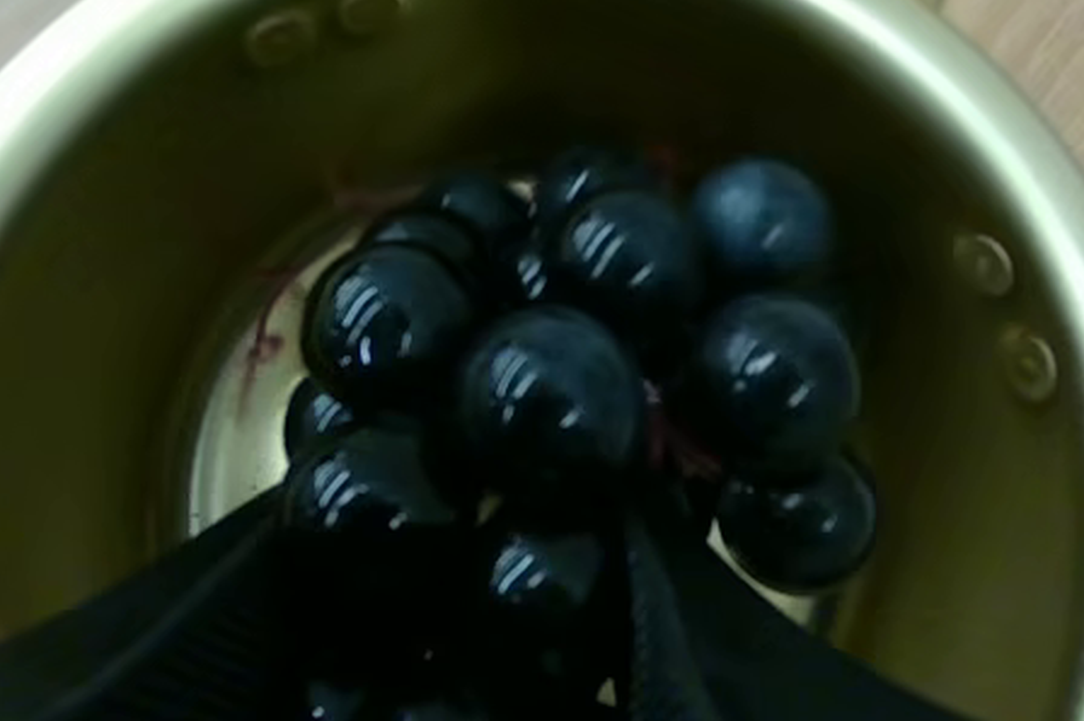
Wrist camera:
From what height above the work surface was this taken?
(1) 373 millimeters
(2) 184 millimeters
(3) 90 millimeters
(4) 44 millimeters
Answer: 2
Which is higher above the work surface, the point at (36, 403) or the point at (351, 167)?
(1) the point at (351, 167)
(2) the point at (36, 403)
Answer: 2
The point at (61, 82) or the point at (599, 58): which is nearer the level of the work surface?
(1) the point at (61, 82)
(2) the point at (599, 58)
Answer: 2
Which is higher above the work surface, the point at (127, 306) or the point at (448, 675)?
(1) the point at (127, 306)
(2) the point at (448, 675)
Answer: 2
